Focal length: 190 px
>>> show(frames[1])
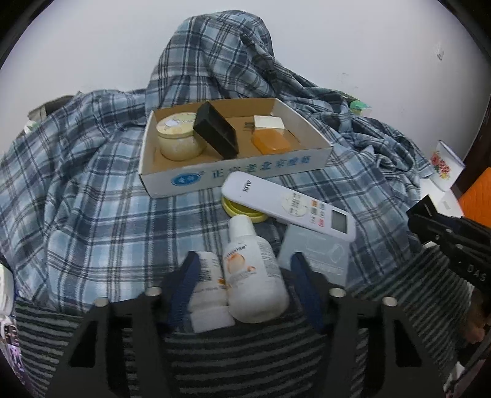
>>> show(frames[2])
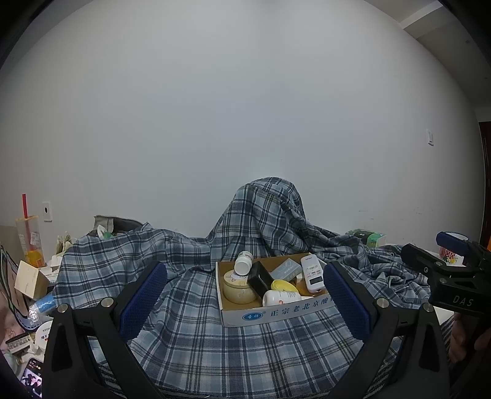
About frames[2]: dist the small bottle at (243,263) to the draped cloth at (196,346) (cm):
17.3
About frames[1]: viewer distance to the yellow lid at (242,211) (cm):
18.1
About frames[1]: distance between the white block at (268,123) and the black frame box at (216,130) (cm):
11.7
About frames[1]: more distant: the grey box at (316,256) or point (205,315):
grey box at (316,256)
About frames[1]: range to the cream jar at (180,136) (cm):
21.4
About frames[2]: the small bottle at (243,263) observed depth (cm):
33.5
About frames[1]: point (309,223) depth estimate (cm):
16.8
